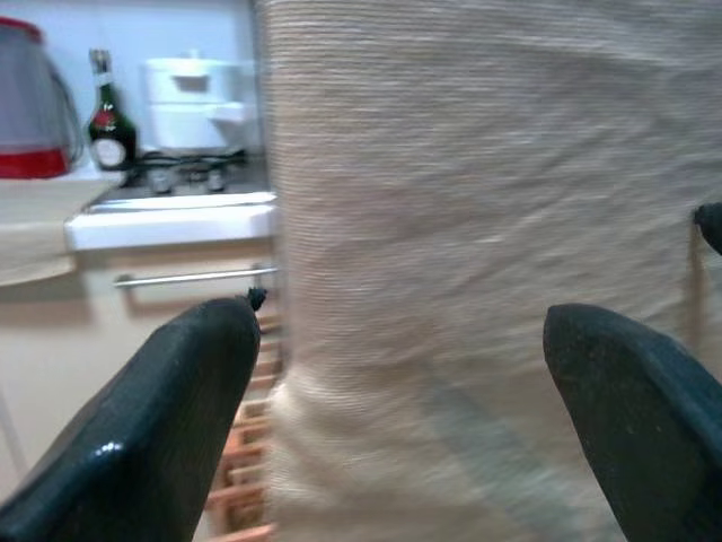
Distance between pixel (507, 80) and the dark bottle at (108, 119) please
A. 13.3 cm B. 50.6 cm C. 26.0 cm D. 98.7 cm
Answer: D
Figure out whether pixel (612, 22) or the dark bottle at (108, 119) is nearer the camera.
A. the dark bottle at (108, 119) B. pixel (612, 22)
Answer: B
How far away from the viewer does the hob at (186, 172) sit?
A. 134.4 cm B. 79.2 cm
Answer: B
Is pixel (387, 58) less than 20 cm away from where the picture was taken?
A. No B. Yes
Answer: B
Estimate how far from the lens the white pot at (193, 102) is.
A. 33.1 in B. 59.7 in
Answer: A
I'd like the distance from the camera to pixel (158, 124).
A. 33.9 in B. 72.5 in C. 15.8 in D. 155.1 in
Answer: A
